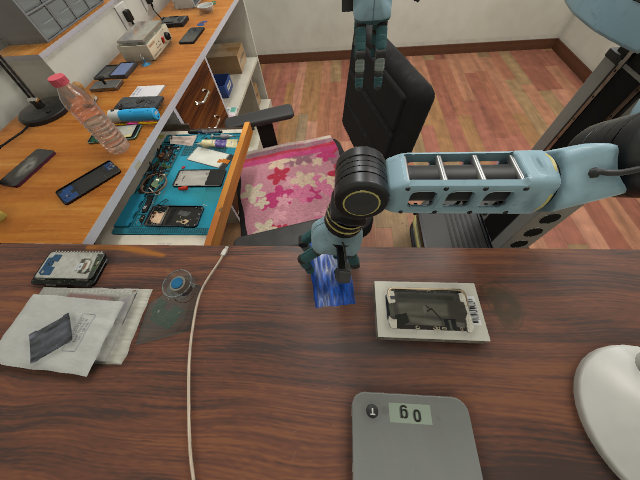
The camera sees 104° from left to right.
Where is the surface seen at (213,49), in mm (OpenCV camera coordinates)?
(-721, -1290, 1683)

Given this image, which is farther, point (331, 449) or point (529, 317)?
point (529, 317)

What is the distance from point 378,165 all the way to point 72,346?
60.9 centimetres

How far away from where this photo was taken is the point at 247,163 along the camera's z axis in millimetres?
1082

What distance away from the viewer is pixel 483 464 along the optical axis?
1.134 feet

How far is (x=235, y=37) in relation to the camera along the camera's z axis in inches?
67.95

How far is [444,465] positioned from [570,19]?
138.73 inches

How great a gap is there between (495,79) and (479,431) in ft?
9.07

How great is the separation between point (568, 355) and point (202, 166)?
1.02 meters

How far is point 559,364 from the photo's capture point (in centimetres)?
40.0

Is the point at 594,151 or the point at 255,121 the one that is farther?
the point at 255,121

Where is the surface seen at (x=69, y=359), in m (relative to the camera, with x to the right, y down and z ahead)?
(-0.443, 0.211, 0.440)

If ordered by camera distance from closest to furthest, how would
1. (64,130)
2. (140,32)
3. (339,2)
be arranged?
1. (64,130)
2. (140,32)
3. (339,2)

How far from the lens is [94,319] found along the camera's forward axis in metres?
0.47

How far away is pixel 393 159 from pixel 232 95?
164.0 cm

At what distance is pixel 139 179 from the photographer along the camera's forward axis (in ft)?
2.75

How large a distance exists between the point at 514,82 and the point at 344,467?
2907mm

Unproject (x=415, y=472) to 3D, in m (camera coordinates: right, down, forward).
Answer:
(0.128, 0.311, 0.333)

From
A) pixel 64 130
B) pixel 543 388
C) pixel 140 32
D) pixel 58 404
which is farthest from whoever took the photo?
pixel 140 32

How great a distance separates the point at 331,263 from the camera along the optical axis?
1.697ft

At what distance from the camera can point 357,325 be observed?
17.82 inches

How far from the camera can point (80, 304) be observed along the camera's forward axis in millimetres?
492
